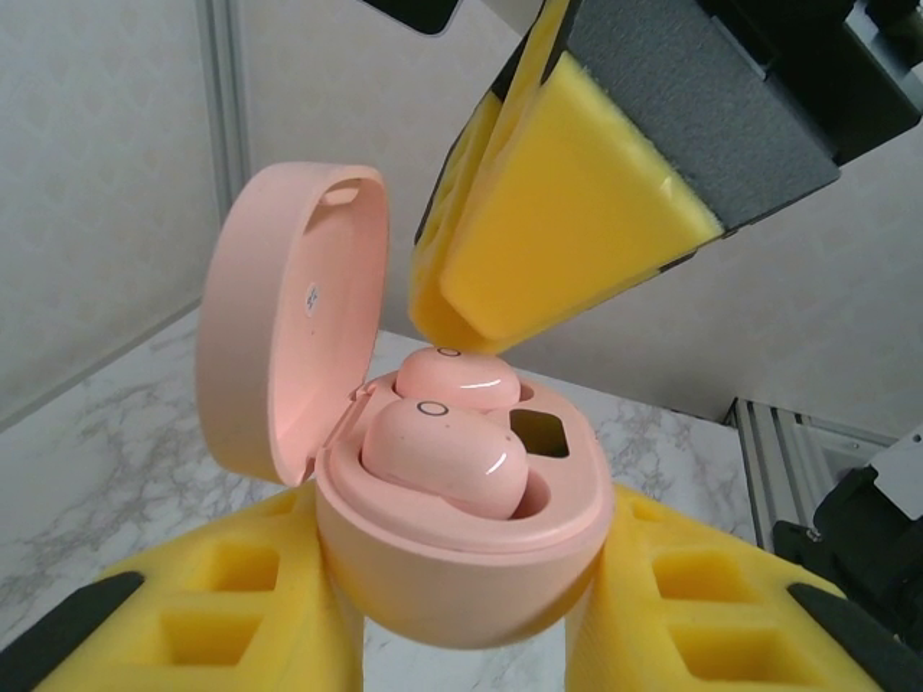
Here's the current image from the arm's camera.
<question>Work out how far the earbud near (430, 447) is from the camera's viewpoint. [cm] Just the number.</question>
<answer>6.5</answer>
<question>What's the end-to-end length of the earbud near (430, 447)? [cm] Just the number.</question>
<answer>2.0</answer>
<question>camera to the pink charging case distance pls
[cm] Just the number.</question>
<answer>5.9</answer>
